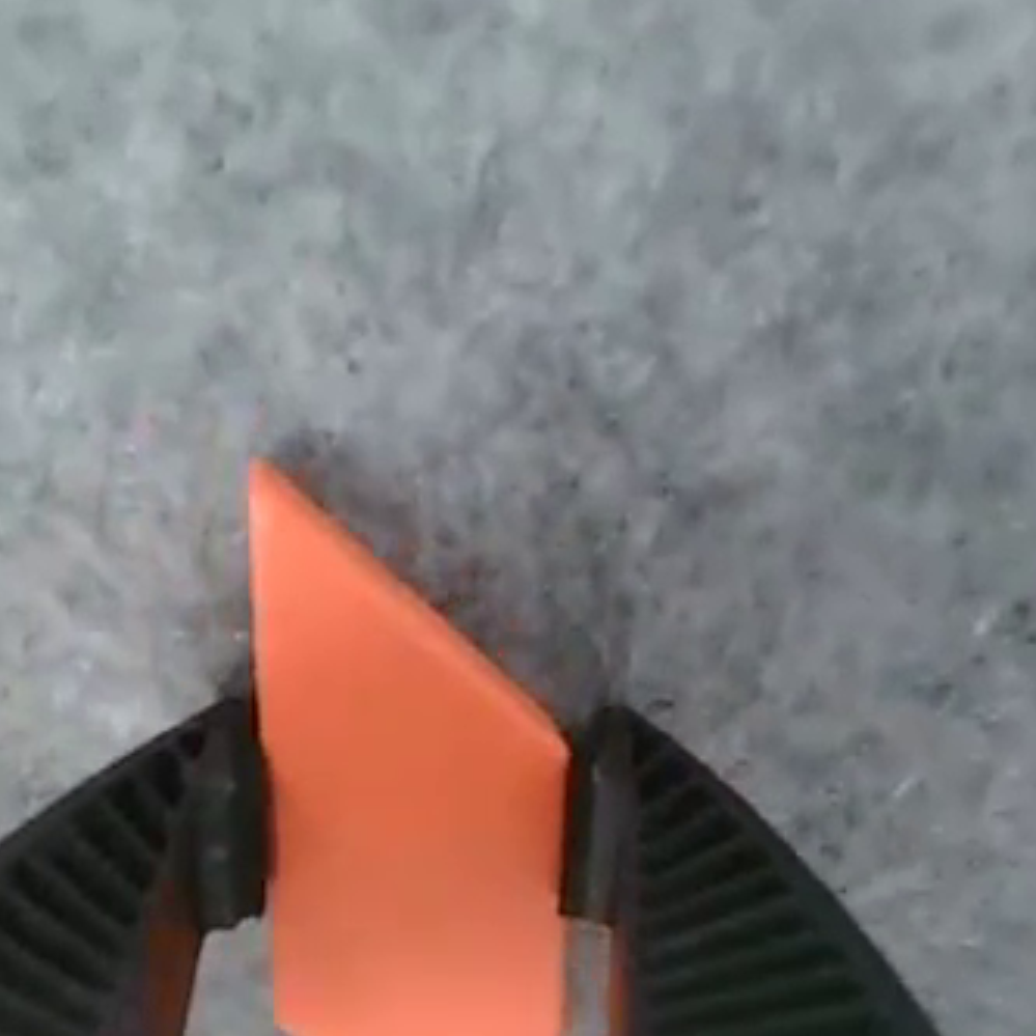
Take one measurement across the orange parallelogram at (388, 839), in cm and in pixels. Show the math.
Real size: about 2.4 cm
Opposite edges: (272, 845), (564, 830)
Size in the image = sqrt((564 - 272)^2 + (845 - 830)^2) = 292 px
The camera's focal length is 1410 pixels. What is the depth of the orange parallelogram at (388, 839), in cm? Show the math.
Distance from the camera = focal length * real size / size in the image = 1410 * 2.4 / 292 = 11.6 cm
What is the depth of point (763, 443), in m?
0.119
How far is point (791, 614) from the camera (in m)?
0.124
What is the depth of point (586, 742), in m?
0.119
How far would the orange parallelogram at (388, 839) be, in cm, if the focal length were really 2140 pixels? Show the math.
Distance from the camera = focal length * real size / size in the image = 2140 * 2.4 / 292 = 17.6 cm
